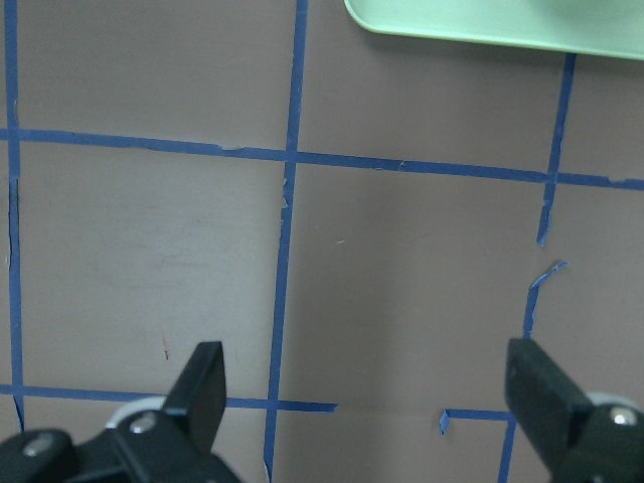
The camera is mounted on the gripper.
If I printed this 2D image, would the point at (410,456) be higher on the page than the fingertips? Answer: No.
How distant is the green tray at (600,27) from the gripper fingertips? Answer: 40.5 centimeters.
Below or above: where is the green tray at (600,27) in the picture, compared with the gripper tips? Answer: Above.
